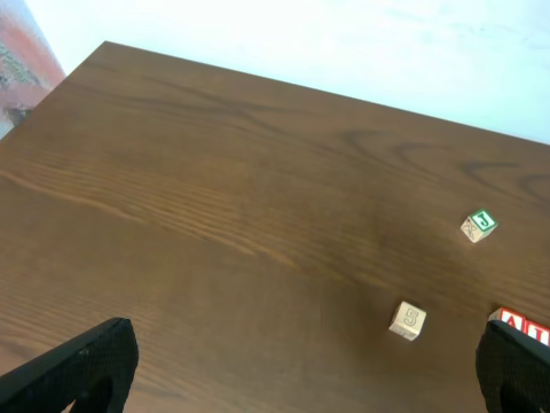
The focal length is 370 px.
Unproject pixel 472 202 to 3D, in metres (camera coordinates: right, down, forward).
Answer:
(0.298, -0.006, 0.538)

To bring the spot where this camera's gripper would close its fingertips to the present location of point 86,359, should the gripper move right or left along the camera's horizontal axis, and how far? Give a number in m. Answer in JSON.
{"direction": "left", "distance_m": 0.045}

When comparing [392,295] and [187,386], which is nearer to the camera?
[187,386]

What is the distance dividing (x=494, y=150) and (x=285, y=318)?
1.460 ft

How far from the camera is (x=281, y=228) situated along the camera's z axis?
519mm

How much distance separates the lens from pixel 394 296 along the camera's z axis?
1.510 feet

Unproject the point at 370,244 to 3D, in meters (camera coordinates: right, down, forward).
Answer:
(0.132, 0.052, 0.502)

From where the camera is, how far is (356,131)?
2.040 ft

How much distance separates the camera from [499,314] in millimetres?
433

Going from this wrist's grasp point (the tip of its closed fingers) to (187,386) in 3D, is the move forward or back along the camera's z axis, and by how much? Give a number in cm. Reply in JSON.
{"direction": "forward", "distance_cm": 31.7}

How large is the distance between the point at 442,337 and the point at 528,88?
435 mm

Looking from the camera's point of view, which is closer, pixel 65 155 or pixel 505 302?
pixel 505 302

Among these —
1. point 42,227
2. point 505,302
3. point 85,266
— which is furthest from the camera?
point 42,227

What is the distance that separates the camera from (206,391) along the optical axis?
1.339 feet

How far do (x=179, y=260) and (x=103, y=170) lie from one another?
0.203 m

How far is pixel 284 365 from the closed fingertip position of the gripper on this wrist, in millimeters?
356

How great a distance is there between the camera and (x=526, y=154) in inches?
23.16

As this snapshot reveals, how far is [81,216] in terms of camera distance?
536 mm

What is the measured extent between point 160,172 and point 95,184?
9.4 centimetres

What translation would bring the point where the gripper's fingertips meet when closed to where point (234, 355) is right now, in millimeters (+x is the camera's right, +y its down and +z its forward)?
(-52, 135, 333)

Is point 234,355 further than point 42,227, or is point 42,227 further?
point 42,227

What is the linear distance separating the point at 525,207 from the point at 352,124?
0.983ft

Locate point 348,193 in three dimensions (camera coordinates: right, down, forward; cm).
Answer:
(11.1, -2.0, 55.2)

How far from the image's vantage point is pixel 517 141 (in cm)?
60.5

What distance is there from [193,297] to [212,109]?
1.108 feet

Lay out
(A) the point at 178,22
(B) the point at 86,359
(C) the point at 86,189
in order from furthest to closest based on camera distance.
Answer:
(A) the point at 178,22
(C) the point at 86,189
(B) the point at 86,359

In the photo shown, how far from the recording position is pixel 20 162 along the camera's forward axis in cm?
59.3
